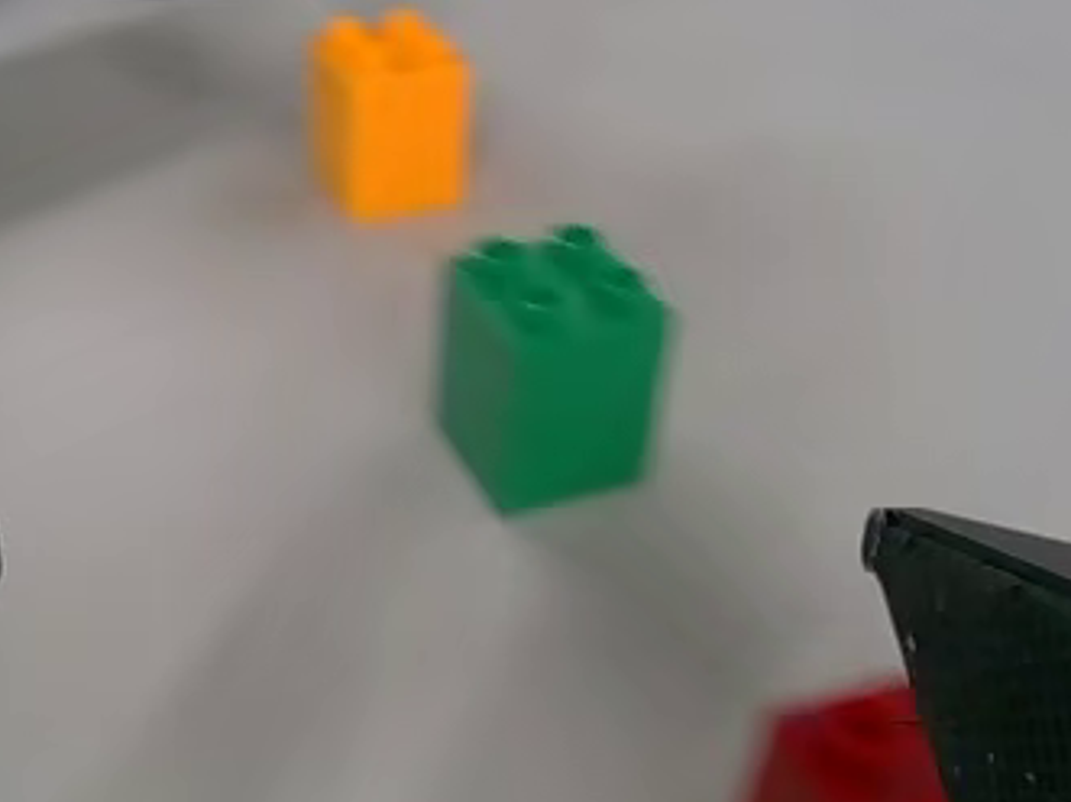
the yellow-orange cube at pixel (386,82) breadth: 0.04 m.
